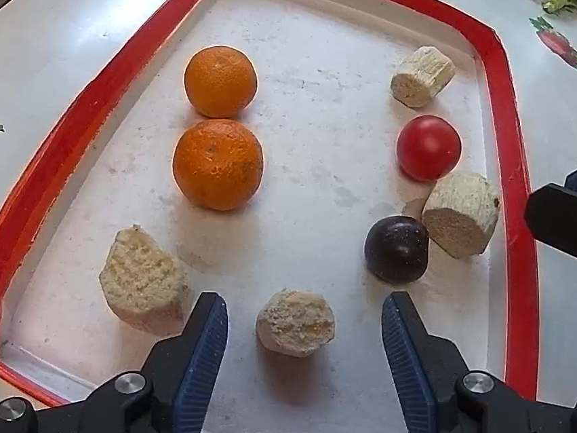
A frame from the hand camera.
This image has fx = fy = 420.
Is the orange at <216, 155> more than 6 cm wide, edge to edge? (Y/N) N.
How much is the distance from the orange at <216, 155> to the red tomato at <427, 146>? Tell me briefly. I get 9.9 cm.
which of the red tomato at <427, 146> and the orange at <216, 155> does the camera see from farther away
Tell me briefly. It's the red tomato.
